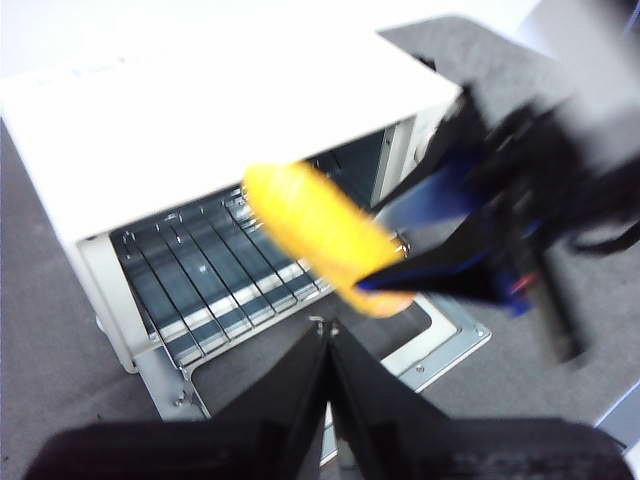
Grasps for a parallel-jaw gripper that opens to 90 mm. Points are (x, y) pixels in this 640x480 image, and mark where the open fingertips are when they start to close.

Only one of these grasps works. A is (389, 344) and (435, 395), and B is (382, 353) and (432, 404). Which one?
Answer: A

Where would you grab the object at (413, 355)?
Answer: [[405, 333], [471, 368]]

